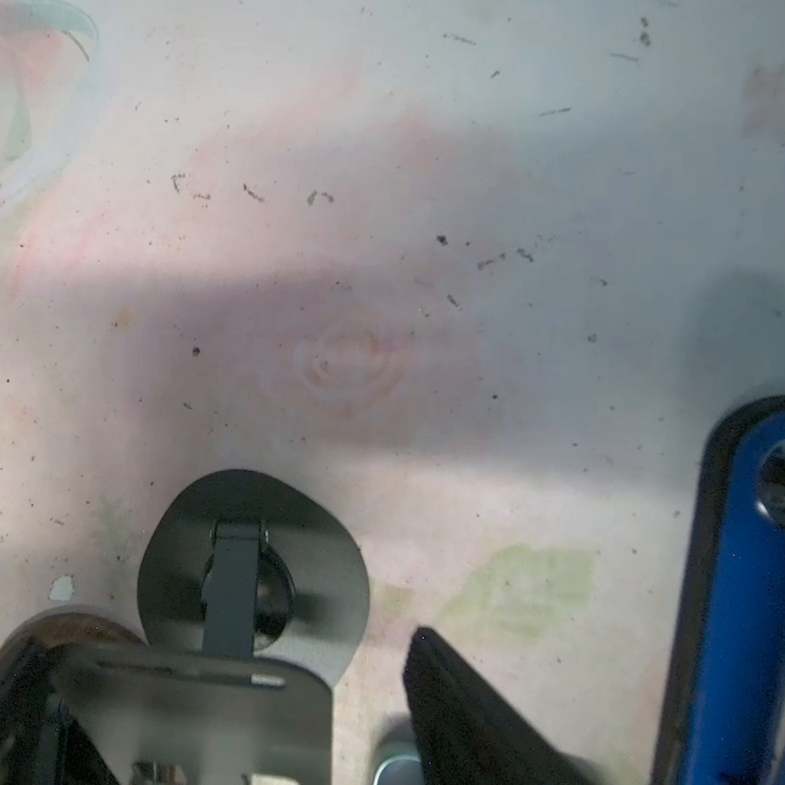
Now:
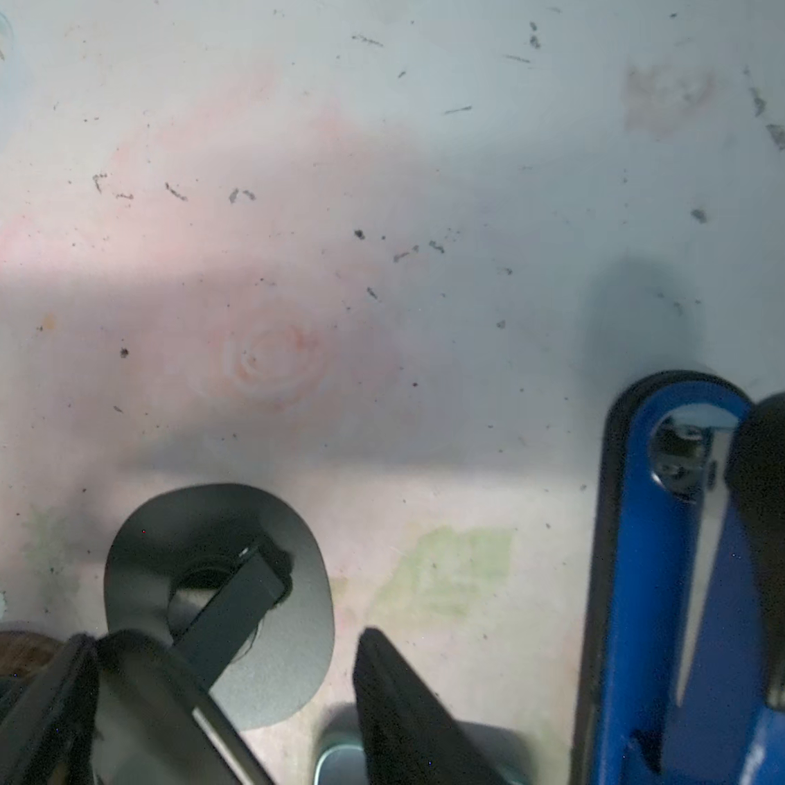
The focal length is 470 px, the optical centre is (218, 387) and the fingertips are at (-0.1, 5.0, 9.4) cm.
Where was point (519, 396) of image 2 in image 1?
[609, 414]
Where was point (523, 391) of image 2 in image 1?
[613, 409]
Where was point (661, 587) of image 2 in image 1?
[762, 626]
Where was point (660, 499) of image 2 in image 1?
[766, 532]
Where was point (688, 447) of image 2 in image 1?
out of view
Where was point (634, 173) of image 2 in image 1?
[753, 181]
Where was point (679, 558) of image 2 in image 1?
out of view
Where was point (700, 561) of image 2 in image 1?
out of view
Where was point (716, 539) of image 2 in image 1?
out of view
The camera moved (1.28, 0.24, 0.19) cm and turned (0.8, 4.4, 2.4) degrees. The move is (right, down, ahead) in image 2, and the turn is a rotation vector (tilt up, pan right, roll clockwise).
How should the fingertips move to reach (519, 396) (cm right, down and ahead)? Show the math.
Match in image 1: (609, 414)
Lens distortion: small
With the camera's turn undone = (609, 414) rotated by (-0.8, -4.4, -2.4) degrees = (553, 404)
Parallax in x = 553 - 519 = 34 px
Pixels from centre = 553 - 218 = 335 px
Depth = (focal length * move right - pixels from centre * move ahead) / parallax = (470 * 1.28 - 335 * 0.19) / 34 = (601.6 - 63.65) / 34 = 537.95 / 34 = 15.8 cm
Right of the camera = (x - centre x) * depth / focal length = (519 - 218) * 15.8 / 470 = 10.1 cm
Down from the camera = (y - centre y) * depth / focal length = (396 - 387) * 15.8 / 470 = 0.3 cm
Offset = (right, down, depth) - fingertips = (10.1, 0.3, 15.8) - (-0.1, 5.0, 9.4) = (10.2, -4.7, 6.4) cm
Between the fingers? no
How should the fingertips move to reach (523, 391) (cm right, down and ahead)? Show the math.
Match in image 1: (613, 409)
Lens distortion: small
With the camera's turn undone = (613, 409) rotated by (-0.8, -4.4, -2.4) degrees = (556, 399)
Parallax in x = 556 - 523 = 33 px
Pixels from centre = 556 - 218 = 338 px
Depth = (focal length * move right - pixels from centre * move ahead) / parallax = (470 * 1.28 - 338 * 0.19) / 33 = (601.6 - 64.22) / 33 = 537.38 / 33 = 16.3 cm
Right of the camera = (x - centre x) * depth / focal length = (523 - 218) * 16.3 / 470 = 10.6 cm
Down from the camera = (y - centre y) * depth / focal length = (391 - 387) * 16.3 / 470 = 0.1 cm
Offset = (right, down, depth) - fingertips = (10.6, 0.1, 16.3) - (-0.1, 5.0, 9.4) = (10.7, -4.9, 6.9) cm
Between the fingers? no
